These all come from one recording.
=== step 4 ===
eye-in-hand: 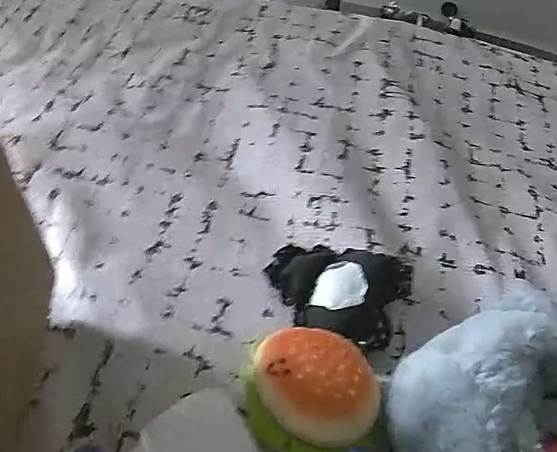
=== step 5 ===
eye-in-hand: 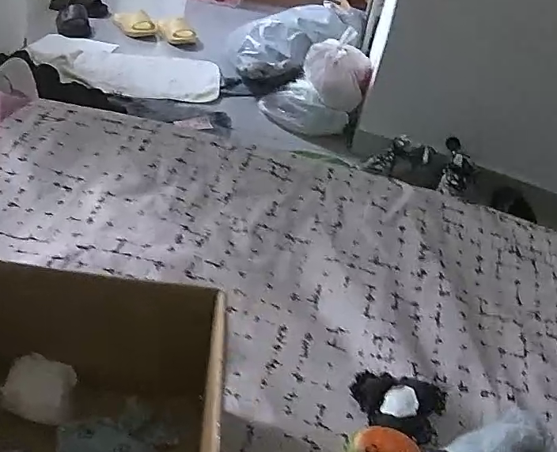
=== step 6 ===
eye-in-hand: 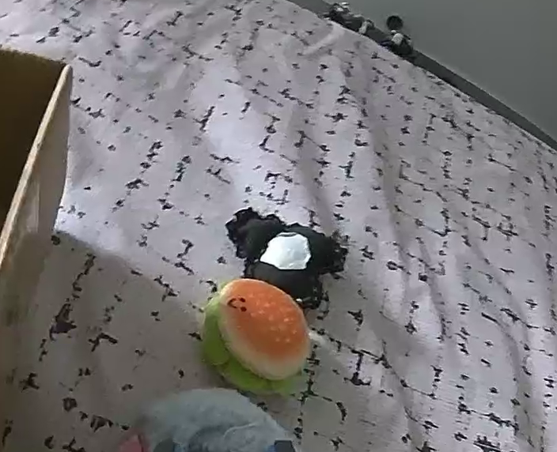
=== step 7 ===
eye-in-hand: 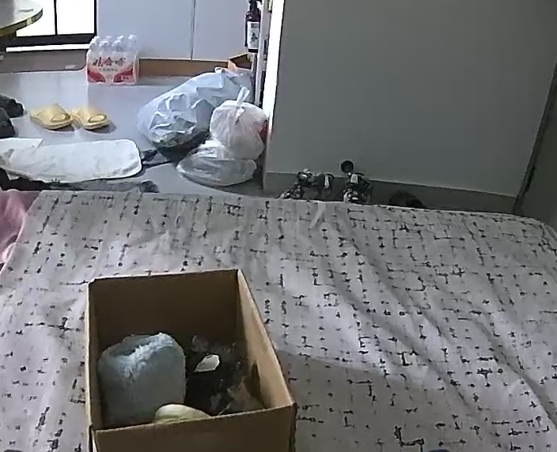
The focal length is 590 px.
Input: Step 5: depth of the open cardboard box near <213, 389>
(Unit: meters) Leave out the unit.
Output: 0.260
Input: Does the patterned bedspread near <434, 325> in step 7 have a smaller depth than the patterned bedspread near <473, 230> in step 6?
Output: No
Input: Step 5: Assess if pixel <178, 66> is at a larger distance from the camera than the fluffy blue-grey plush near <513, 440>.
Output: Yes
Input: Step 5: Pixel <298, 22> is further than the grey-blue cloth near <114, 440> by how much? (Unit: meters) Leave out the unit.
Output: 1.330
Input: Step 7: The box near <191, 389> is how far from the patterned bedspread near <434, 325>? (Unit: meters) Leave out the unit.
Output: 0.326
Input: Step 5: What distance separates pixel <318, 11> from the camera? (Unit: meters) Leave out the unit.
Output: 1.639
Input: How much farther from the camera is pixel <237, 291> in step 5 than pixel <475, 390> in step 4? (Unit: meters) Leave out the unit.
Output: 0.275
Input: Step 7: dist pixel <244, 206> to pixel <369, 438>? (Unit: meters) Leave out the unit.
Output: 0.442
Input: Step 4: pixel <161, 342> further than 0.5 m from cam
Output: No
